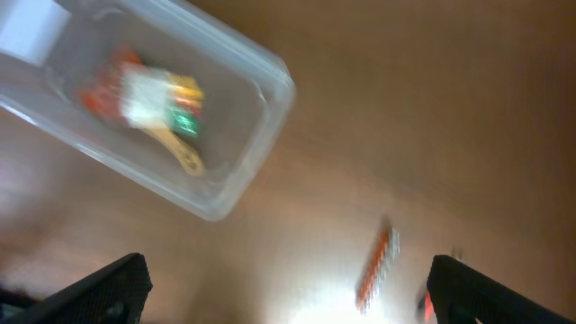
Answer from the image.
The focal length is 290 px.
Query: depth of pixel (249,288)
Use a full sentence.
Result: From where the picture was taken, pixel (249,288) is about 42.9 cm away.
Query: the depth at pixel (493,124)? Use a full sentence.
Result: The distance from the camera to pixel (493,124) comes out to 43.1 cm.
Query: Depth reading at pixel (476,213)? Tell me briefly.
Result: Pixel (476,213) sits 44.0 cm from the camera.
